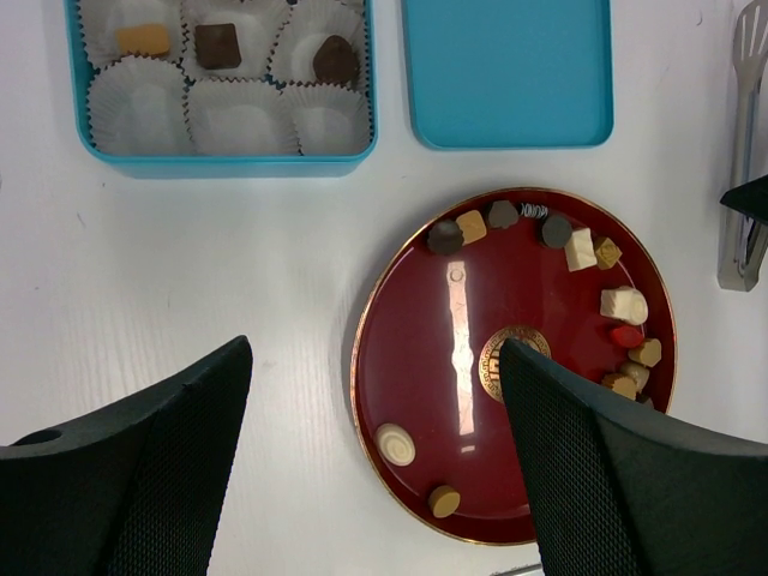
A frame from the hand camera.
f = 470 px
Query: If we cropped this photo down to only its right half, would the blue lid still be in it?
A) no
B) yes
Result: B)
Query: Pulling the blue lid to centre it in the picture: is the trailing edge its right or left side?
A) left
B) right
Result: B)
